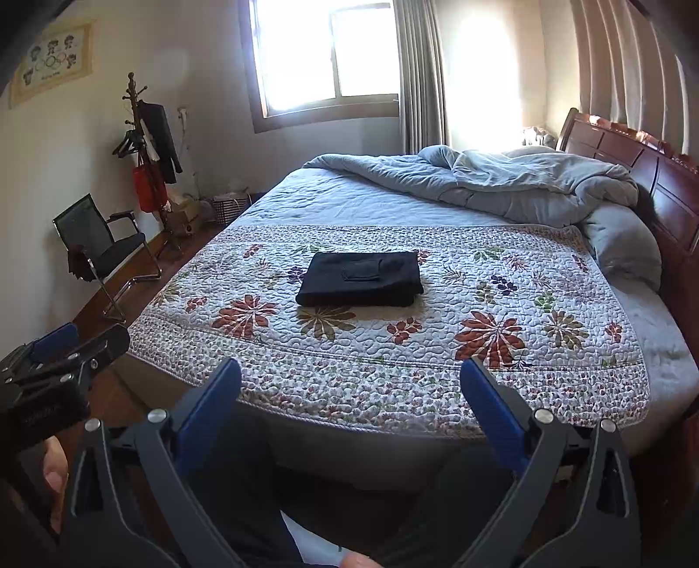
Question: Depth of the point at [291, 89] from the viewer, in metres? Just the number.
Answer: 1.926

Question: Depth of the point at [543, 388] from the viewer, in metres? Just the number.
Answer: 0.408

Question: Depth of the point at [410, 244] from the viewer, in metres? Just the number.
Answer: 0.895

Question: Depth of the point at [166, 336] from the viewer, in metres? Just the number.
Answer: 0.617

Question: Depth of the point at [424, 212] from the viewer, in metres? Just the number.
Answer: 1.116

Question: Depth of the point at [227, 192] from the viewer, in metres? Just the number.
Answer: 2.284

